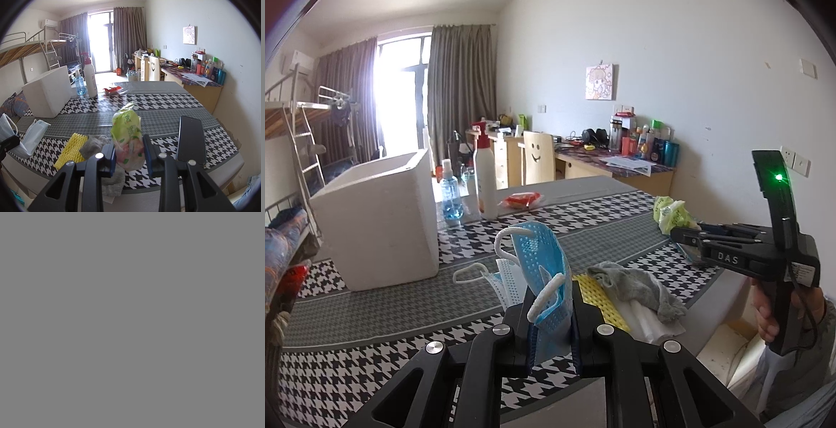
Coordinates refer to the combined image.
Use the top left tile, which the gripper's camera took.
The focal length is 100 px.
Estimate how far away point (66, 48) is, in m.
2.73
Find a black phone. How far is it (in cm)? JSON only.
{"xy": [191, 138], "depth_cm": 20.6}
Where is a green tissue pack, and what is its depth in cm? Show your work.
Pixel: (127, 129)
Edges: (113, 141), (142, 138)
Apparent size = √((142 − 113)² + (141 − 138)²) = 29 px
Physical size ≈ 3.1 cm
Depth = focal length × physical size / apparent size = 100 × 3.1 / 29 = 10.7 cm
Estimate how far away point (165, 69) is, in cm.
88.1
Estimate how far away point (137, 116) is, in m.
0.12
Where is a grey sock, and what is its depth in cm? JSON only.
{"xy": [94, 145], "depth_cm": 17.8}
